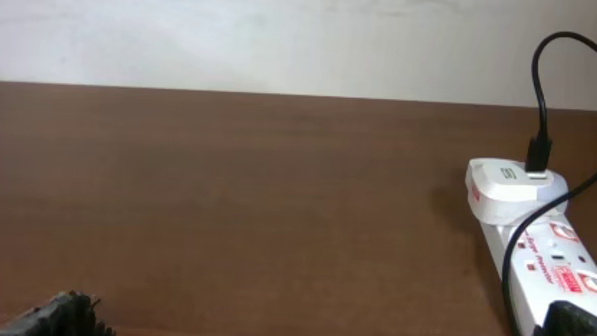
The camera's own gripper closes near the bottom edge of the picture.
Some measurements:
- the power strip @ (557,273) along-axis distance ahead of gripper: 7.1 inches
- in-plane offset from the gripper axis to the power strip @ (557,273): Right by 6.2 inches; down by 5.3 inches
